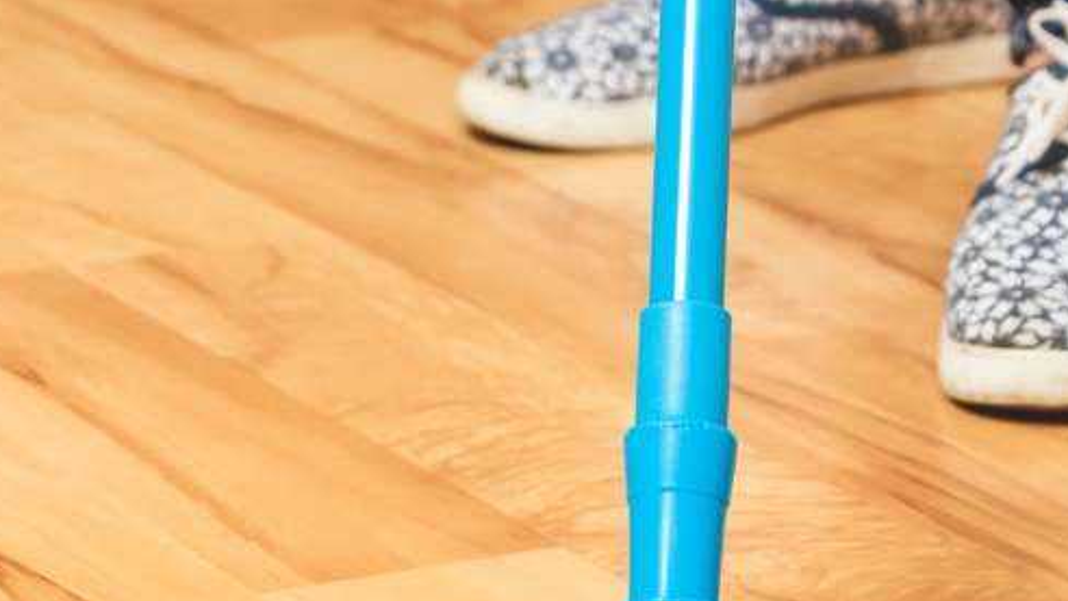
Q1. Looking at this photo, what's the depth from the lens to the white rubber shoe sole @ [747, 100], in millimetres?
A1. 2326

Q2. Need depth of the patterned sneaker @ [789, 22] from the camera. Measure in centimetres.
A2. 232.7

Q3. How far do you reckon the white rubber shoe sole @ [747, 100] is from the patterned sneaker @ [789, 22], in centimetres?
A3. 3.7

